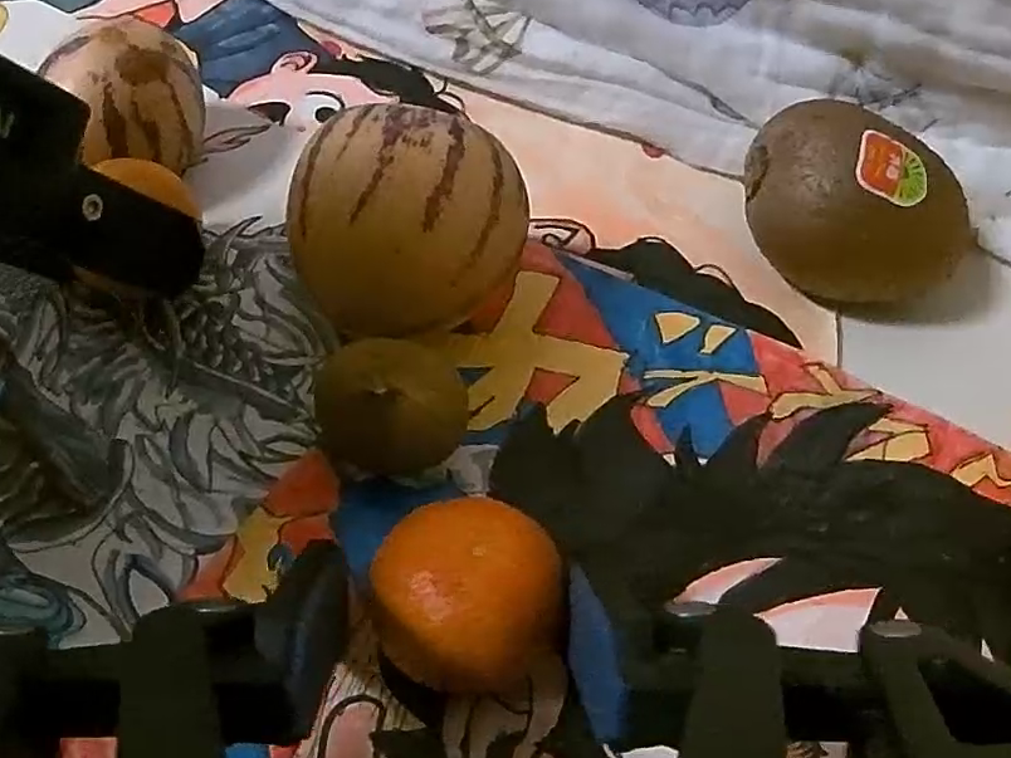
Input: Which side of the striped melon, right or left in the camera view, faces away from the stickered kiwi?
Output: left
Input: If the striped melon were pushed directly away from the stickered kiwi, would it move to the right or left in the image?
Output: left
